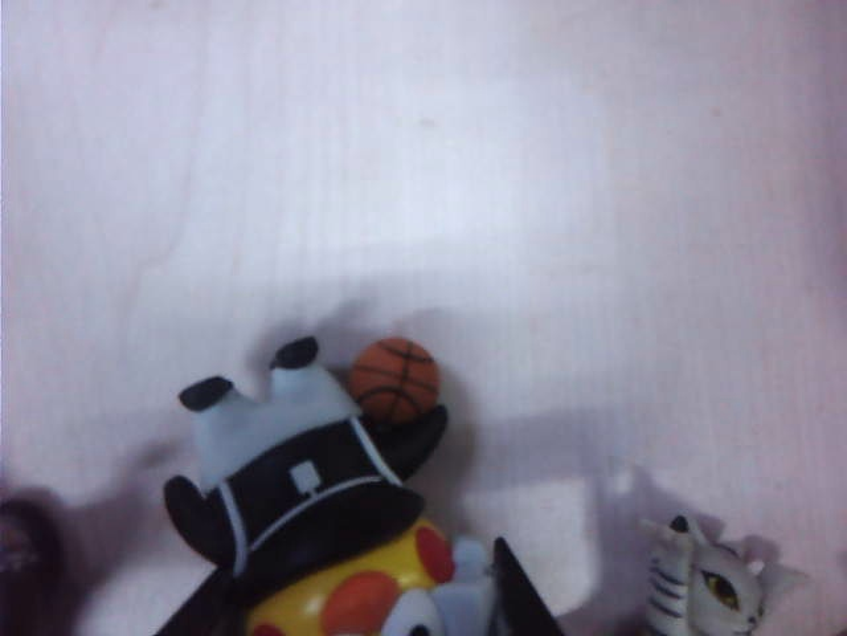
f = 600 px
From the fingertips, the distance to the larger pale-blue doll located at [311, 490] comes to two centimetres.
